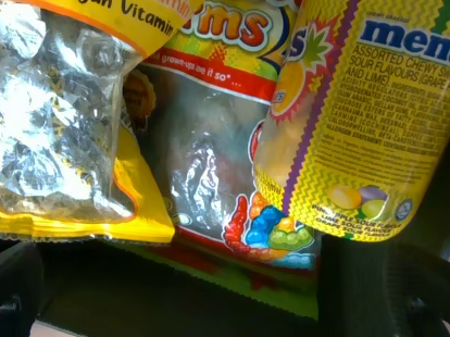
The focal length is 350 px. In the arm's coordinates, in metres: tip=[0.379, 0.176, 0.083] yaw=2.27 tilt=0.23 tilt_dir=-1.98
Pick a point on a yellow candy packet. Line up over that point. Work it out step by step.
Yellow candy packet: at (44, 12)
Going straight down, the gripper lands at: (222, 197)
Gap right in the image ≈ -0.050 m
Gap up in the image ≈ 0.068 m
Image right, in the arm's axes = (cos(yaw), sin(yaw)) = (cos(2.27), sin(2.27)) = (-0.644, 0.765)
Image up, in the arm's axes = (-sin(yaw), cos(yaw)) = (-0.765, -0.644)
Move = gap right × image right + gap up × image up = -0.050 × (-0.644, 0.765) + 0.068 × (-0.765, -0.644) = (-0.020, -0.082) m
Target = tip + move = (0.379, 0.176) + (-0.020, -0.082) = (0.359, 0.094) m
Length of the move = √((-0.020)² + (-0.082)²) = 0.084 m
Lined up before the move (within 0.02 m)? 0.084 ≥ 0.02, so no
